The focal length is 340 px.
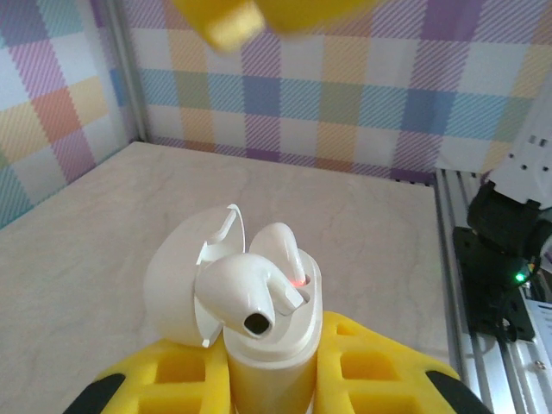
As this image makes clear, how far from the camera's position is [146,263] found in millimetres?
505

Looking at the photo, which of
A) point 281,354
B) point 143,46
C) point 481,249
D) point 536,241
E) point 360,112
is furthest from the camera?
point 143,46

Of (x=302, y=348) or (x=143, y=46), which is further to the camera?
(x=143, y=46)

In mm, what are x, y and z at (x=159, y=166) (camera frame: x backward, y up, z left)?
(-752, 93, 249)

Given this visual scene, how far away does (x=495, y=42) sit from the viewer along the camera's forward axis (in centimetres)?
58.2

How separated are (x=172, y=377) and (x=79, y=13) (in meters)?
0.843

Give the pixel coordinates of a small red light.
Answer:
[297, 281]

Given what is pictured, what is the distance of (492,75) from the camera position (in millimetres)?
610

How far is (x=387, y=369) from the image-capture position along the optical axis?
0.064 m

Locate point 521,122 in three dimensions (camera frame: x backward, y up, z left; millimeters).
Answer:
(-637, 162, -476)

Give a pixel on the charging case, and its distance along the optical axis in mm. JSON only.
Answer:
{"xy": [269, 350], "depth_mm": 62}

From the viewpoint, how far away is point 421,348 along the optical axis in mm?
389

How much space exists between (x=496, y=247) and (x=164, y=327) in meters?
0.470

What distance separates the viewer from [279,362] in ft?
0.205

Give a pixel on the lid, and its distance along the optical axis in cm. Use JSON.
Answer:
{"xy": [177, 289], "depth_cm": 6.1}

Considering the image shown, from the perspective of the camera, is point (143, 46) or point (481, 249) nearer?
point (481, 249)

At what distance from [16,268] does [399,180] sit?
0.743 metres

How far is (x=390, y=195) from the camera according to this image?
64.9 cm

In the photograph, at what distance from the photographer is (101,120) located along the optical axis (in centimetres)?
78.6

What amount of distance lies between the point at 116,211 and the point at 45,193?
0.183 meters
